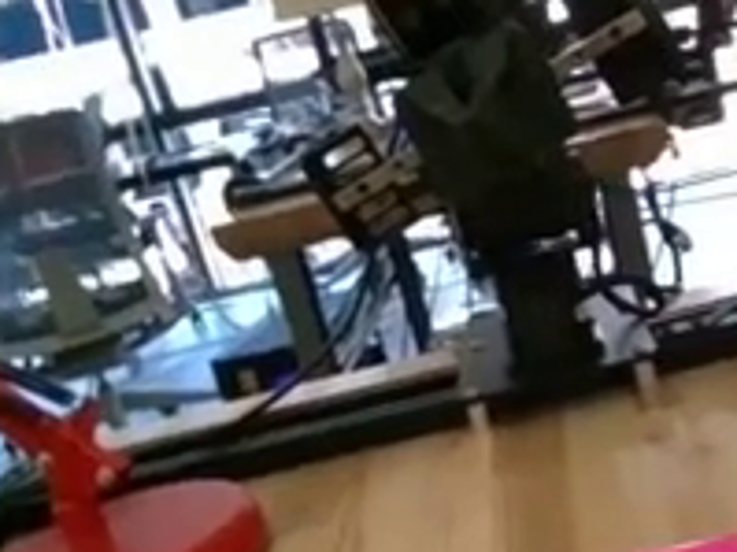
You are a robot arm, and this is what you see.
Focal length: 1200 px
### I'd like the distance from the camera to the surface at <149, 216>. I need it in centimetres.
roughly 440.6 centimetres

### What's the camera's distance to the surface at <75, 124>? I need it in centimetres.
roughly 431.3 centimetres

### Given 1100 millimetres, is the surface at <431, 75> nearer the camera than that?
yes

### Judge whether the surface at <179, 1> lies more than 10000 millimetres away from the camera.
no

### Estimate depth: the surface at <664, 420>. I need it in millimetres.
roughly 685 millimetres

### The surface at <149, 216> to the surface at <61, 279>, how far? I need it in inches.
roughly 14.1 inches

